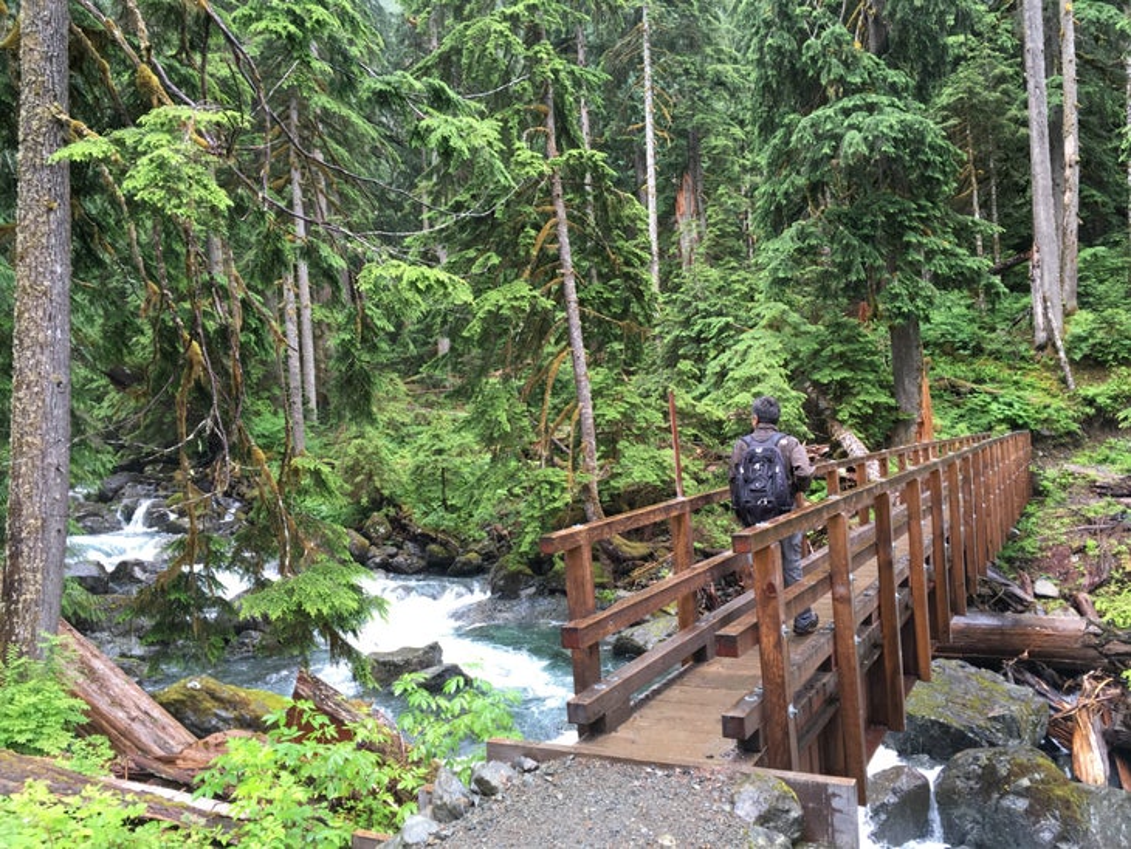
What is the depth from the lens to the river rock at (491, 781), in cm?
348.2
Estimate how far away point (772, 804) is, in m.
3.096
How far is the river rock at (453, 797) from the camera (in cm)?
336.3
